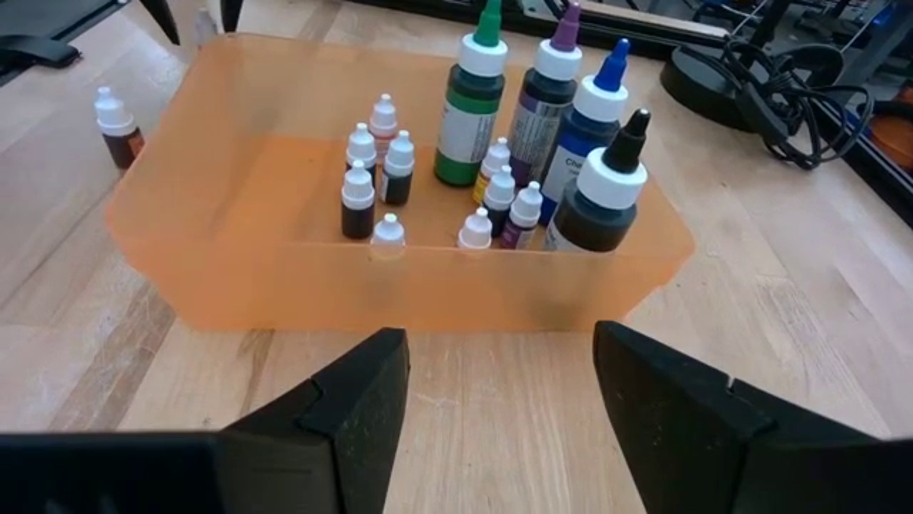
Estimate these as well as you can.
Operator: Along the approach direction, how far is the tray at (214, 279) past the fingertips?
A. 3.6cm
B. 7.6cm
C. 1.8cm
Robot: B
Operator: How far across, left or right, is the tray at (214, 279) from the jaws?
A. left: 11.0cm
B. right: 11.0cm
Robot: A
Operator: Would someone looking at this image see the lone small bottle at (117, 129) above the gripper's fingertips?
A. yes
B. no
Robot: A
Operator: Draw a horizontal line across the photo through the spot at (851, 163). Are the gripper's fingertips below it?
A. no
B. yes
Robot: B
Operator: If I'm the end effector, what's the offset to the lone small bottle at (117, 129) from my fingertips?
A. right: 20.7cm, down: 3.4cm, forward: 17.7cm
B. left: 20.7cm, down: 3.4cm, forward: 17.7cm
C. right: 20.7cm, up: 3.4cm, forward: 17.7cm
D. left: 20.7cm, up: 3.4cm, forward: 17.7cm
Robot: D
